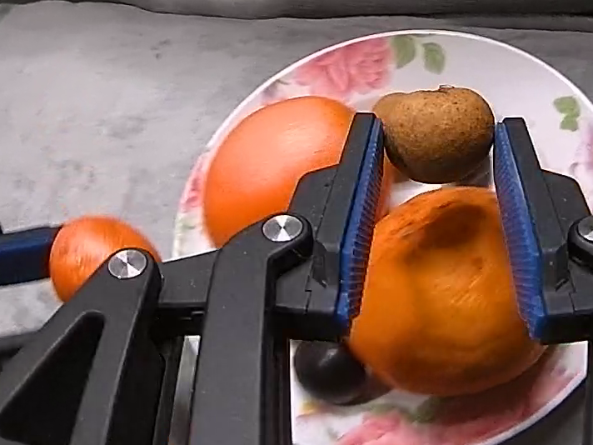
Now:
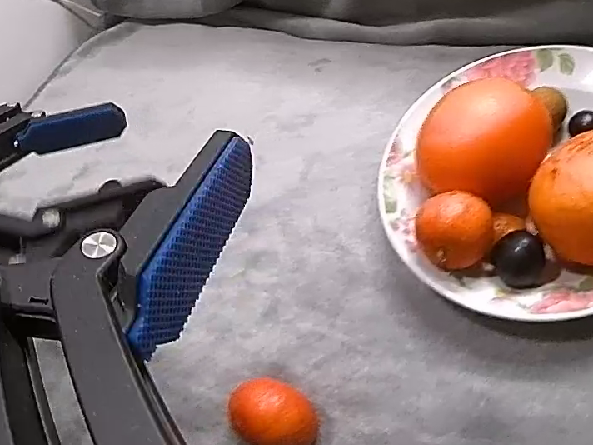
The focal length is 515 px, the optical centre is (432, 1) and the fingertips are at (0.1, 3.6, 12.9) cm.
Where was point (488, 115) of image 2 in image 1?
[291, 153]
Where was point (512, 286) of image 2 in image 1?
[326, 400]
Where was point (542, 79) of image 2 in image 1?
[399, 80]
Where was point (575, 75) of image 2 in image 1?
[446, 74]
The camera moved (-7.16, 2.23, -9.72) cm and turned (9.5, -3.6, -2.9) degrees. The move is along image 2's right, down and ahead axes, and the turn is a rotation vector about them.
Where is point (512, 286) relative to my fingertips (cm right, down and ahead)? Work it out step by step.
Same point in image 1: (326, 400)
Lens distortion: too large to triangulate
Depth ≈ 20.7 cm
Right of the camera ≈ 3.6 cm
Down from the camera ≈ 13.0 cm
Offset = (right, down, depth) - fingertips = (3.6, 13.0, 20.7) - (0.1, 3.6, 12.9) = (3.5, 9.4, 7.8) cm
Is that point where the fingertips would close? no
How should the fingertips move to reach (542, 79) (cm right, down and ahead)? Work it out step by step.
Same point in image 1: (399, 80)
Lens distortion: small
Without the rotation = (399, 80) rotated by (-9.5, 3.6, 2.9) degrees = (424, 169)
Shift in x = 424 - 542 = -118 px
Pixels from centre = 424 - 432 = -8 px
Depth = (focal length * move right - pixels from centre * move ahead) / shift = (515 * (-7.16) - (-8) * (-9.72)) / (-118) = (-3687.4 - 77.76) / (-118) = -3765.16 / (-118) = 31.9 cm
Right of the camera ≈ 7.0 cm
Down from the camera ≈ 4.9 cm
Offset = (right, down, depth) - fingertips = (7.0, 4.9, 31.9) - (0.1, 3.6, 12.9) = (6.9, 1.3, 19.0) cm
Is that point where the fingertips would close? no
